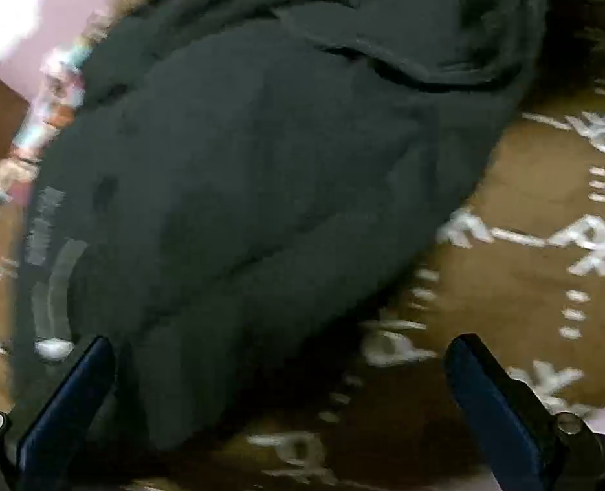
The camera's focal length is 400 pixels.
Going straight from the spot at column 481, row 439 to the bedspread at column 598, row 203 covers 12.2cm.
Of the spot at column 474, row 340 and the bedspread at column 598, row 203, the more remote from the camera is the bedspread at column 598, row 203.
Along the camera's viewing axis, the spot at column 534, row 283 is 13.9cm out.
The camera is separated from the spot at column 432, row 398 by 13.2cm.
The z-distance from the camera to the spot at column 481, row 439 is 8.4cm.
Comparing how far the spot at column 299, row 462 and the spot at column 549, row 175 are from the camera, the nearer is the spot at column 299, row 462.
